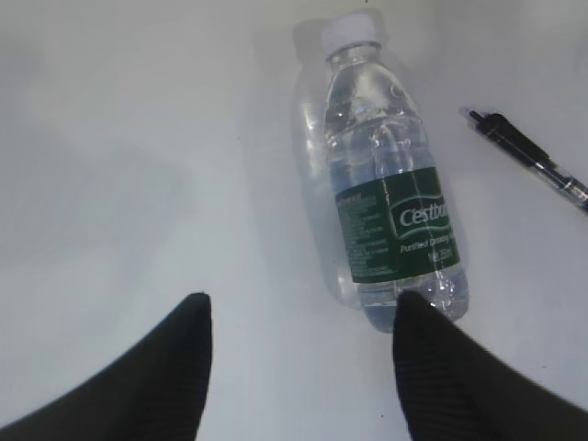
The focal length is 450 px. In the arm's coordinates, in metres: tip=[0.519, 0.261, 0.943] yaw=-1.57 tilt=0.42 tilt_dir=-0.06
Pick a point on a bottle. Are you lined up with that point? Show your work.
Bottle: pixel (401, 247)
Where the gripper would land: (292, 267)
Gap right in the picture ≈ 0.055 m
Gap up in the picture ≈ 0.016 m
Picture right, in the arm's axes = (cos(yaw), sin(yaw)) = (cos(-1.57), sin(-1.57)) = (0.001, -1.000)
Picture up, in the arm's axes = (-sin(yaw), cos(yaw)) = (1.000, 0.001)
Move = gap right * picture right + gap up * picture up = 0.055 * (0.001, -1.000) + 0.016 * (1.000, 0.001) = (0.016, -0.055) m
New position = tip + move = (0.519, 0.261) + (0.016, -0.055) = (0.535, 0.206) m
Length of the move = sqrt(0.016^2 + (-0.055)^2) = 0.057 m
Lined up (within 0.02 m)? 0.057 >= 0.02, so no
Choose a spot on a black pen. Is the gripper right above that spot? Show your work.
Black pen: pixel (492, 126)
Where the gripper would land: (292, 267)
Gap right in the picture ≈ 0.127 m
Gap up in the picture ≈ 0.091 m
Picture right, in the arm's axes = (cos(yaw), sin(yaw)) = (cos(-1.57), sin(-1.57)) = (0.001, -1.000)
Picture up, in the arm's axes = (-sin(yaw), cos(yaw)) = (1.000, 0.001)
Move = gap right * picture right + gap up * picture up = 0.127 * (0.001, -1.000) + 0.091 * (1.000, 0.001) = (0.091, -0.127) m
New position = tip + move = (0.519, 0.261) + (0.091, -0.127) = (0.610, 0.134) m
Length of the move = sqrt(0.091^2 + (-0.127)^2) = 0.156 m
Lined up (within 0.02 m)? 0.156 >= 0.02, so no
